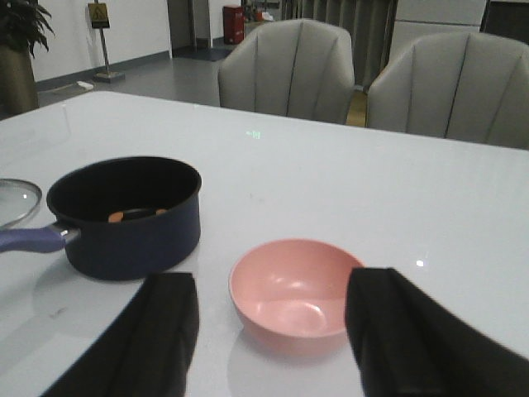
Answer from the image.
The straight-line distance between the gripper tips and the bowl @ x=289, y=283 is 32.0 centimetres.
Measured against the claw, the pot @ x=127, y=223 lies left.
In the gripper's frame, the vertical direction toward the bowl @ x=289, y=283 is down.
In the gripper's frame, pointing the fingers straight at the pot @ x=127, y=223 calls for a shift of 14.0 centimetres left and 10.6 centimetres down.
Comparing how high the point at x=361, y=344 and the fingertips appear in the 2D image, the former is lower.
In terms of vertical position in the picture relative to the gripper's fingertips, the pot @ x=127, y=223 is further up.
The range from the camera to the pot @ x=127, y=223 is 41.1 centimetres.
